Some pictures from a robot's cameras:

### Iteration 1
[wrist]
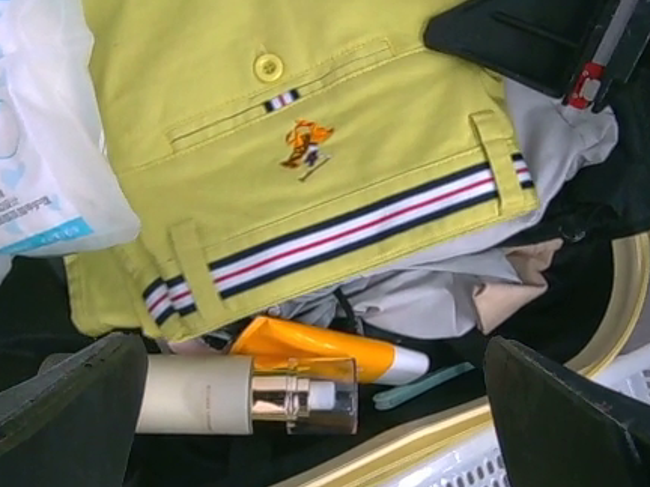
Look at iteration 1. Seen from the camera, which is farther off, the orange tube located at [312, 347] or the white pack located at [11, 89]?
The orange tube.

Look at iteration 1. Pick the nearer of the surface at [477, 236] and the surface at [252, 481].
The surface at [252, 481].


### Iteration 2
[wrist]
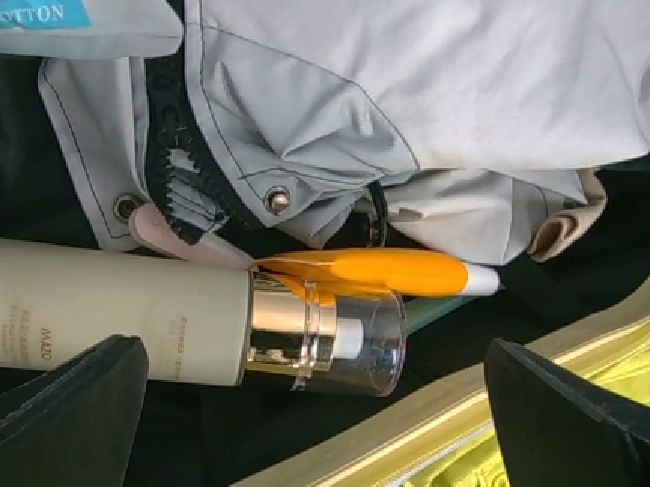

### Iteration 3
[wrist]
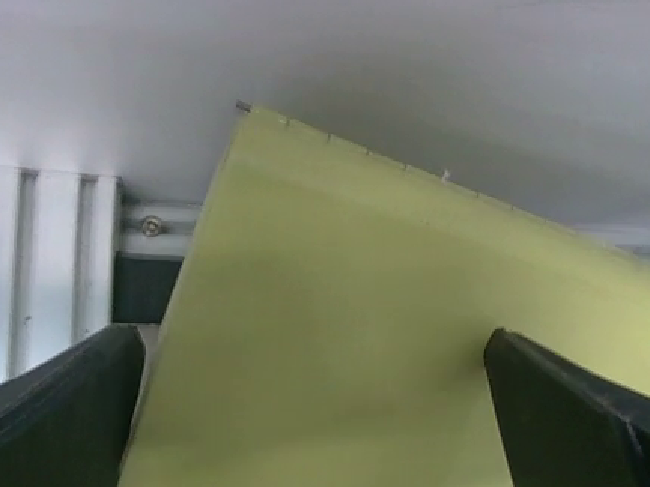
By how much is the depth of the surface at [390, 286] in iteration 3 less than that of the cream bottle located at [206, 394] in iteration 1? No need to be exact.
15 cm.

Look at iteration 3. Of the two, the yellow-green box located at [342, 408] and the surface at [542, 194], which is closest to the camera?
The yellow-green box located at [342, 408].

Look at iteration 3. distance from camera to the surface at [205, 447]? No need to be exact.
About 14 cm.

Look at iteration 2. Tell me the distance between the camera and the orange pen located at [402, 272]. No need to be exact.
About 23 cm.

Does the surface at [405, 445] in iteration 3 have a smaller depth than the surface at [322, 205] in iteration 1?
Yes.

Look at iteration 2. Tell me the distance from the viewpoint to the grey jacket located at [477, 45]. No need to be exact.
About 21 cm.

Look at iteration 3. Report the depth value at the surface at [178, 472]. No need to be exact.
About 13 cm.

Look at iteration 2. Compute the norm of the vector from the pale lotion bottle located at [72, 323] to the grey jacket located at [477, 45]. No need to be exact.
About 17 cm.

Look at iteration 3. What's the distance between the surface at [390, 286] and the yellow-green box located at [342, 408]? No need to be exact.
About 3 cm.

